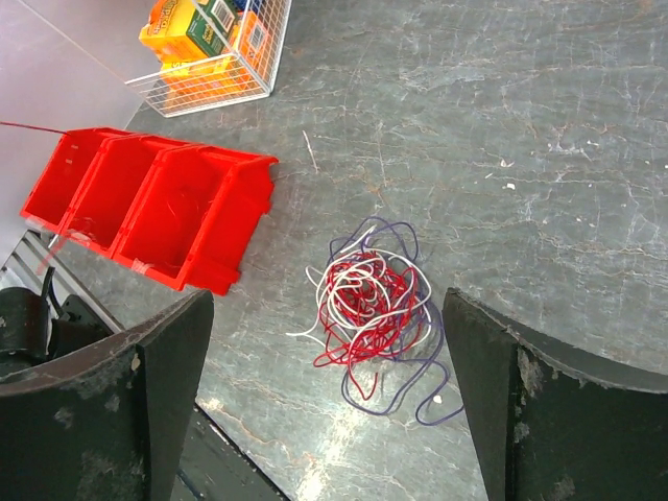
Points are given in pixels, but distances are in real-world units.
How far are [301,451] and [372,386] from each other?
0.091 metres

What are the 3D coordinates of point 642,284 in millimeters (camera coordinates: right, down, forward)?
(237, 25, 309)

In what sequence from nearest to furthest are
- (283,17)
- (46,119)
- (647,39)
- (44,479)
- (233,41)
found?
(44,479) → (647,39) → (233,41) → (283,17) → (46,119)

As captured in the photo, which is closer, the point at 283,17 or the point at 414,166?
the point at 414,166

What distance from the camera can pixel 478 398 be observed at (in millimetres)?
116

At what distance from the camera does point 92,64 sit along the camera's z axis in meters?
0.663

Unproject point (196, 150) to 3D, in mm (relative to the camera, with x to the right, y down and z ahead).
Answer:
(-167, -124, 502)

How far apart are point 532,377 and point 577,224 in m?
0.308

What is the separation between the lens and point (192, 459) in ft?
1.374

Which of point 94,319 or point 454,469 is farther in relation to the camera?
point 94,319

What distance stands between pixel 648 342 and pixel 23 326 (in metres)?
0.566

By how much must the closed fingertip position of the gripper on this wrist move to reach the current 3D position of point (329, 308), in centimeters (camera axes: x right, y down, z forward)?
(0.0, 3.4, 22.7)

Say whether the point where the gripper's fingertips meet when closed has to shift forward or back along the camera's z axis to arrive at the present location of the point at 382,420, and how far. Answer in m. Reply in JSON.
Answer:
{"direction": "forward", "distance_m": 0.207}

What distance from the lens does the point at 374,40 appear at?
0.506 m

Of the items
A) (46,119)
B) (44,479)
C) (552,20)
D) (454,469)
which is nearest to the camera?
(44,479)

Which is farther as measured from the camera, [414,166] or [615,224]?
[414,166]

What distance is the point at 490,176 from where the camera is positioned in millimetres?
387

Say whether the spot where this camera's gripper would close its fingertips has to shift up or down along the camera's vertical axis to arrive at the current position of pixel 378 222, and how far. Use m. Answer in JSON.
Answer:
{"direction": "up", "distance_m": 0.047}

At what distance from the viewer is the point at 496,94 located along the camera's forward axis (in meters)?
0.411

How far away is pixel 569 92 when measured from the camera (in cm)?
38.1

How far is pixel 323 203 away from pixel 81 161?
406 mm

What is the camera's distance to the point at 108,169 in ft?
1.758

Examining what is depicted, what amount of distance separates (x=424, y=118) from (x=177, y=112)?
1.272ft

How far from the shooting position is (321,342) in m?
0.386

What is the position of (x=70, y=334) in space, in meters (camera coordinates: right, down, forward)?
(-0.310, 0.099, 0.478)

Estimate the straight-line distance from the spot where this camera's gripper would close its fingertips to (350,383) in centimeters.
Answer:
25.3

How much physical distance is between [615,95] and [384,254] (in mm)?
251
